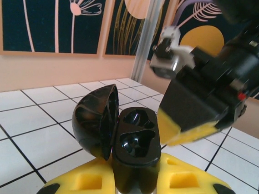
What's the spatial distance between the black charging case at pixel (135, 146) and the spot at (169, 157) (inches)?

0.7 in

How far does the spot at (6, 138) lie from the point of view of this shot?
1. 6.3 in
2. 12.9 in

2

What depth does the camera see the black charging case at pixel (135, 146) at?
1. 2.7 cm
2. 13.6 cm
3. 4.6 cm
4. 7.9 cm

4

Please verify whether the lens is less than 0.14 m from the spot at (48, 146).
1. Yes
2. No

2

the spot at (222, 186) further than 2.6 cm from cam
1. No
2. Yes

2

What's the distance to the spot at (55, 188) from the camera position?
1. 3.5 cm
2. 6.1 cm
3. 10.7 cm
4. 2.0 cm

2

